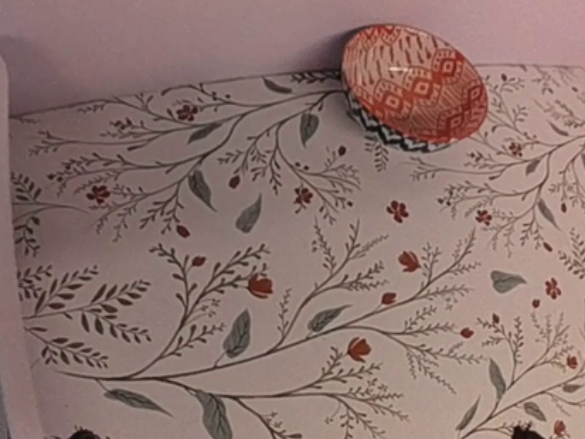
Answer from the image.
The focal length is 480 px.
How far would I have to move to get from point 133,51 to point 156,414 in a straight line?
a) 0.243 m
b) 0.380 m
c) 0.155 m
a

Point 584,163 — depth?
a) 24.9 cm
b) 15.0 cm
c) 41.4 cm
c

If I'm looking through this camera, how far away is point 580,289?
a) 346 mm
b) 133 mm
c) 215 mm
a

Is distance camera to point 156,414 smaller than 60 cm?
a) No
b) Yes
b

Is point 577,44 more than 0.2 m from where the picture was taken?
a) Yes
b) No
a

